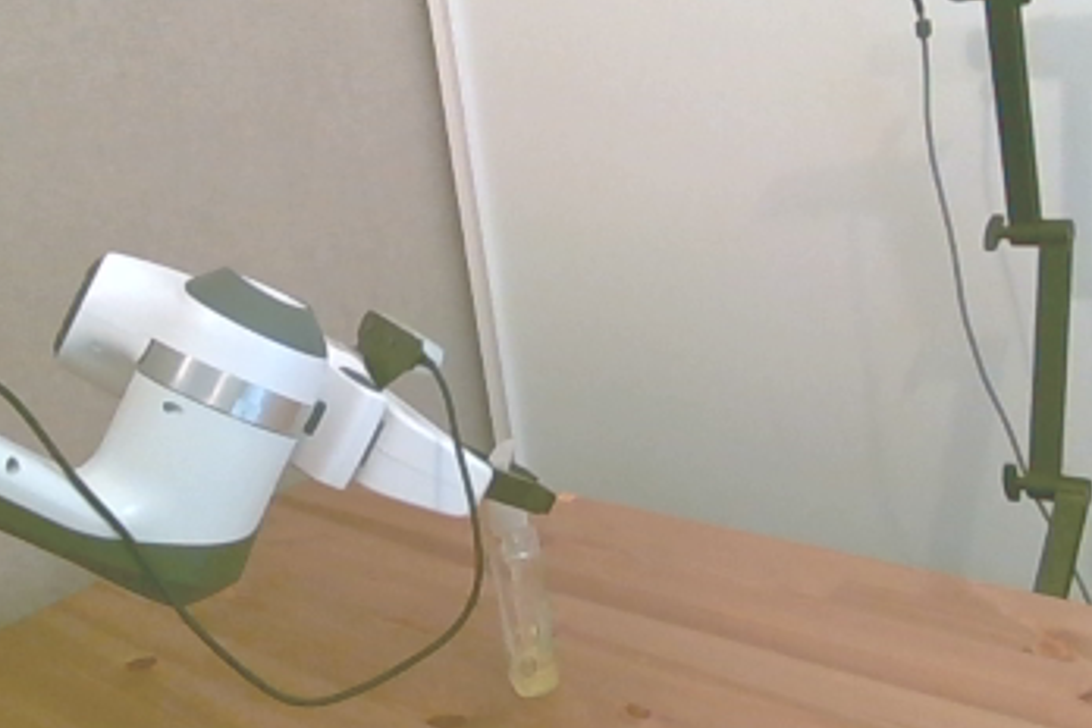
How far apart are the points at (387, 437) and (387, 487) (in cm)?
3.0
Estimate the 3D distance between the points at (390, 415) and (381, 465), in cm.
3.0
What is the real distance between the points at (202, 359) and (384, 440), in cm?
13.7
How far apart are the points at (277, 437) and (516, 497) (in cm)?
24.4
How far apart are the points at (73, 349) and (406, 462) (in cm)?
20.1
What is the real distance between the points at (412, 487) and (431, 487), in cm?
1.2
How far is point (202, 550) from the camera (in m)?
0.655
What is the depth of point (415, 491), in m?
0.751
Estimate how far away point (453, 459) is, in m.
0.757
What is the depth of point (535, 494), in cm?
88.5
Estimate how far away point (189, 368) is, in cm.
65.2
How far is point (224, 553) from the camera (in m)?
0.666
